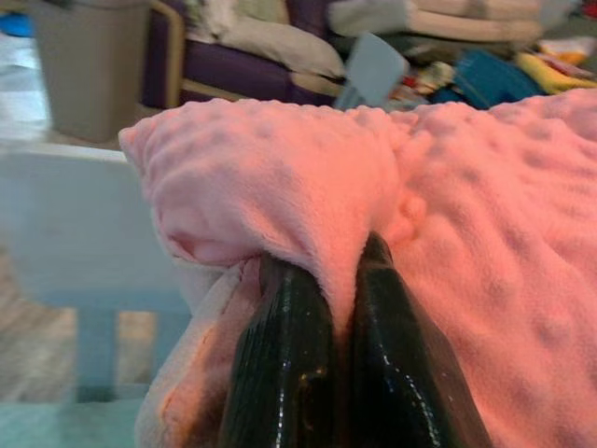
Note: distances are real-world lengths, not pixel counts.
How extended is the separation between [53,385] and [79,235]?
621 mm

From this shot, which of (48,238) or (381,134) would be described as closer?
(381,134)

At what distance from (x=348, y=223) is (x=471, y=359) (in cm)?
4.0

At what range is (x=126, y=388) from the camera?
502 mm

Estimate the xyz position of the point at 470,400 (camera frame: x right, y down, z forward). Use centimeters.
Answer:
(2.7, 2.8, 6.1)

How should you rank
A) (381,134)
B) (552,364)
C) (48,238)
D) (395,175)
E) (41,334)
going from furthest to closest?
(41,334)
(48,238)
(381,134)
(395,175)
(552,364)

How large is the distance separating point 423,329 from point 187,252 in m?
0.082

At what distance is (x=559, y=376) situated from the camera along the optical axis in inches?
3.12

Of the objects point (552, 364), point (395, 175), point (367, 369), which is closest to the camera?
point (367, 369)

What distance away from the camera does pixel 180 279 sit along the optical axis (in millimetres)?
131

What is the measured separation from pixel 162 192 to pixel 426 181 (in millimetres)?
85

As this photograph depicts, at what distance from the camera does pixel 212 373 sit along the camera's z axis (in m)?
0.076

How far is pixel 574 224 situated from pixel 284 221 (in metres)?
0.084

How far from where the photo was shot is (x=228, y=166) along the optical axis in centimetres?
9.5

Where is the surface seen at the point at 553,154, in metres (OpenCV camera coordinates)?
(0.088, -0.024, 0.133)

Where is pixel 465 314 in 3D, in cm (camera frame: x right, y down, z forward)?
(3.7, 2.1, 8.8)

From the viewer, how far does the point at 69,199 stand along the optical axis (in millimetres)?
388

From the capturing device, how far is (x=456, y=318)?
0.287 feet

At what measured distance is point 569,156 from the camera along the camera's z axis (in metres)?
0.132

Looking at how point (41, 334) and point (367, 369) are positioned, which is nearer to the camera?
point (367, 369)

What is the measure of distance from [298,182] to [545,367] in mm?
65

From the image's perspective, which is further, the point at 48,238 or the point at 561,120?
the point at 48,238

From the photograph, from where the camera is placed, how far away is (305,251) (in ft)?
0.235
